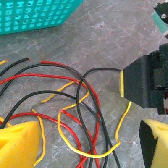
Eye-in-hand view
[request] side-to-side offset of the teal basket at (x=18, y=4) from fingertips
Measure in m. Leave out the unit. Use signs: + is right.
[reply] -0.074
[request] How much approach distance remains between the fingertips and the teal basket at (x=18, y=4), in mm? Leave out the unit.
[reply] 111
